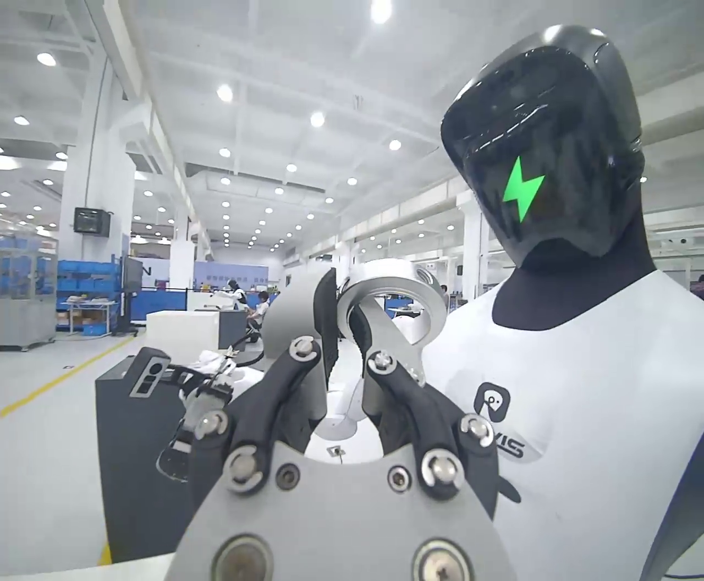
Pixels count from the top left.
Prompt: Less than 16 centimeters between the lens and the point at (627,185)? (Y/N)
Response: N

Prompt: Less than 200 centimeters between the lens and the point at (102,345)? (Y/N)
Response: N

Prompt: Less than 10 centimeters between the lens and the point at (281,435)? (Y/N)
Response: Y

